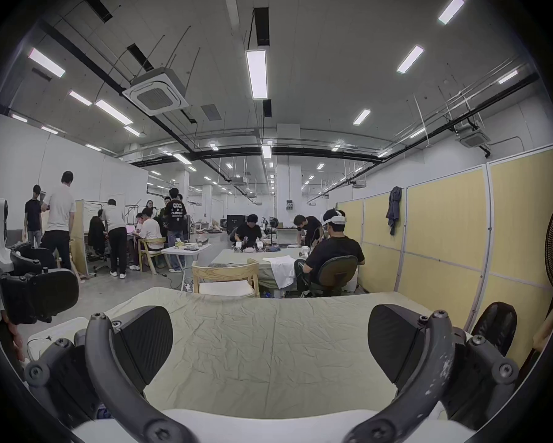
How far from the camera would you say the surface at column 320, row 360 is? Reply in plain English. Looks like 0.55m.
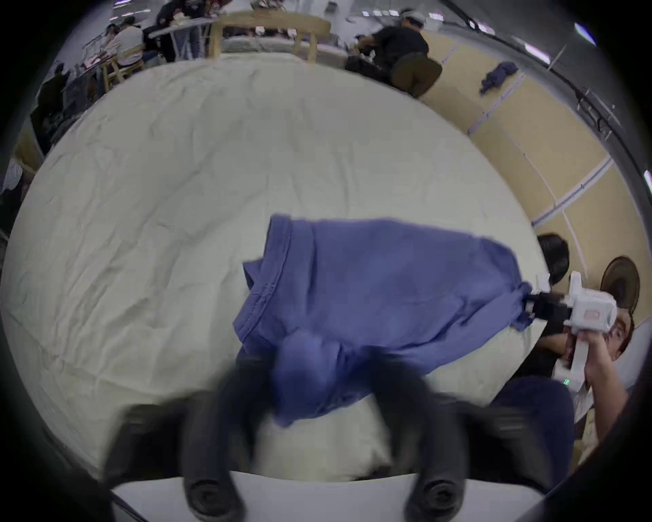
How far from the camera would you say the surface at column 203, row 179 is? Reply in plain English. Looks like 0.16m.
